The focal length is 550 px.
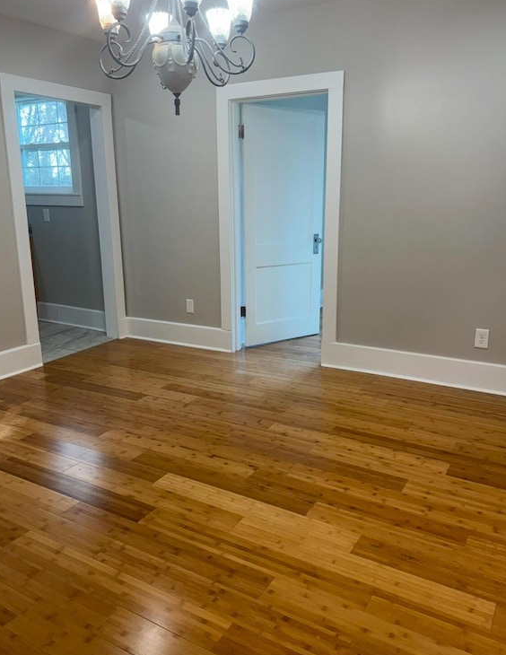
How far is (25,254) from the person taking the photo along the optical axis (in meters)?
4.18

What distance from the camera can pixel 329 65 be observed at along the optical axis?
12.6ft

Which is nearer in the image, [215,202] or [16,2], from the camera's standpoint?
[16,2]

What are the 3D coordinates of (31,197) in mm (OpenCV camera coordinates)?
(-2262, -1325, 5650)

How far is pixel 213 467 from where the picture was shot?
8.94ft

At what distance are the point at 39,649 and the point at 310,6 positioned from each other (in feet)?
12.9

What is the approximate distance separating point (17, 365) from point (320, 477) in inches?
106

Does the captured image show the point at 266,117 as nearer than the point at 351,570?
No

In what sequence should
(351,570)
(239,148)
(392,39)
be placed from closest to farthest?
(351,570) < (392,39) < (239,148)

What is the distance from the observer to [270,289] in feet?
15.9

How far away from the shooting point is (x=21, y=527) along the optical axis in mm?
2261

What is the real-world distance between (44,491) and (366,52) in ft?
10.9

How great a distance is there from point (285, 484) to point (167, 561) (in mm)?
717

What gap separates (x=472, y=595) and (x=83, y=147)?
4.68m

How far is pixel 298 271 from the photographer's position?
4969mm

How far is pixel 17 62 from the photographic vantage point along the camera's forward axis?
13.0 feet

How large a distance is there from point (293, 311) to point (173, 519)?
3.01 metres

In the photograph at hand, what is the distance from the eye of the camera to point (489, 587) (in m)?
1.90

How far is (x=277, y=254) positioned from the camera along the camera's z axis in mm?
4810

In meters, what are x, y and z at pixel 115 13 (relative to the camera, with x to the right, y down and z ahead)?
(-0.56, -1.28, 2.27)

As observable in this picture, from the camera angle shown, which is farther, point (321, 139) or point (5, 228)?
point (321, 139)

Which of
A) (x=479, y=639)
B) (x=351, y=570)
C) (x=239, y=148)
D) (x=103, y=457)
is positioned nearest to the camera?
(x=479, y=639)

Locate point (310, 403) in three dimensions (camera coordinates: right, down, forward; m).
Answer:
(0.37, 0.49, 3.56)
